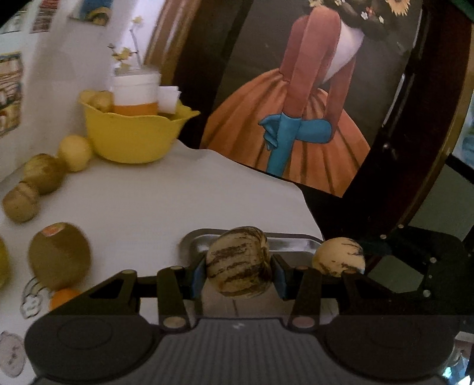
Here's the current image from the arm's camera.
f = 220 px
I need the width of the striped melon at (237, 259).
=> 4.0 centimetres.
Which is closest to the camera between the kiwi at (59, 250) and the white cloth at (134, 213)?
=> The kiwi.
